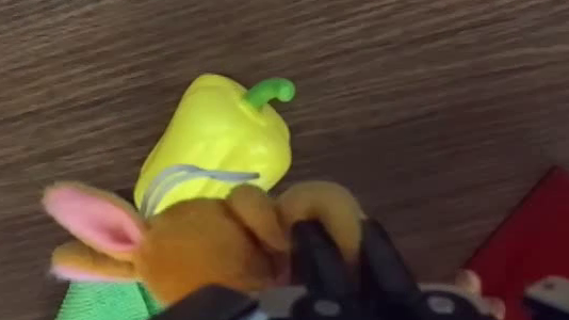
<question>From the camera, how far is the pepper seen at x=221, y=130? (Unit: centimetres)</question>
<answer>27.8</answer>
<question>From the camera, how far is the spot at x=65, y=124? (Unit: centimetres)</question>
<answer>30.8</answer>
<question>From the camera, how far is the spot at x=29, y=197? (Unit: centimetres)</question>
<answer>31.7</answer>
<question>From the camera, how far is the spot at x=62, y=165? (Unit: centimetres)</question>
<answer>31.3</answer>
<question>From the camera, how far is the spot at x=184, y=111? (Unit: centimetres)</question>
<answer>28.3</answer>
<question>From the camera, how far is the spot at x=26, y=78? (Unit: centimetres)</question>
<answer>30.1</answer>
